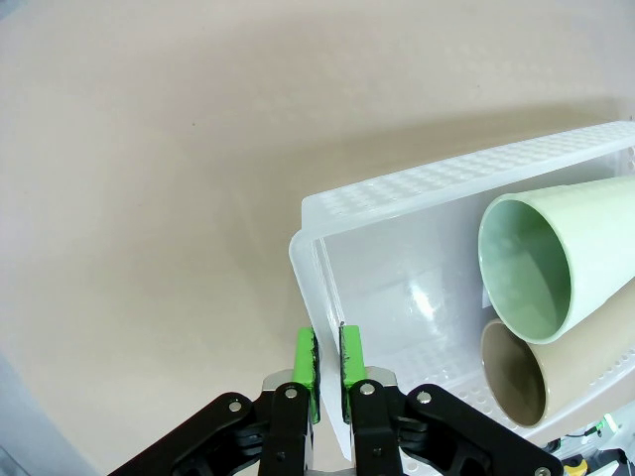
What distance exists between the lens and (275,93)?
0.203 metres

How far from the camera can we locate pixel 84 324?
0.269 metres

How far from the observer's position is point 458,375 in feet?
0.835

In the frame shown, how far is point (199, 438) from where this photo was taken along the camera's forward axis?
0.274 feet

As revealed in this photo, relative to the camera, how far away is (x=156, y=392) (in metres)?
0.299

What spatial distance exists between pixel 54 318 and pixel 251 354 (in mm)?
194

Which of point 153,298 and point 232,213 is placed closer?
point 232,213

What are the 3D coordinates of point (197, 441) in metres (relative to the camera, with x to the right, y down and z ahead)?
(-0.032, 0.053, 0.082)

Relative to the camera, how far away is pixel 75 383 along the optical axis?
0.986ft

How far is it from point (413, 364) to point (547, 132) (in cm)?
19.9

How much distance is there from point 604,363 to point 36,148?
0.438 meters

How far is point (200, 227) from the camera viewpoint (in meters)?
0.236

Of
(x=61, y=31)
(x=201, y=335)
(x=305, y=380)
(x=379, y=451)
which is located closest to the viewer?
(x=379, y=451)

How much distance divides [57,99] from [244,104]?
14.4 centimetres

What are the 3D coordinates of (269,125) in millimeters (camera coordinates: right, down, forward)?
(-29, -72, 211)

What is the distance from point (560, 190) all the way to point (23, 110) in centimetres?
36.7

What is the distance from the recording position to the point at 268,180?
22.4cm

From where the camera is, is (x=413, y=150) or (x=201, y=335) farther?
(x=201, y=335)

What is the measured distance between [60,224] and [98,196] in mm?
49

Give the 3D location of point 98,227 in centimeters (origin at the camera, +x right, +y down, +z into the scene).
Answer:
(-16.3, -1.2, 23.4)

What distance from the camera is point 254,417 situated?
9.6 centimetres

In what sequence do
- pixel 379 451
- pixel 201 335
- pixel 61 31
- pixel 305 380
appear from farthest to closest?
pixel 201 335
pixel 61 31
pixel 305 380
pixel 379 451
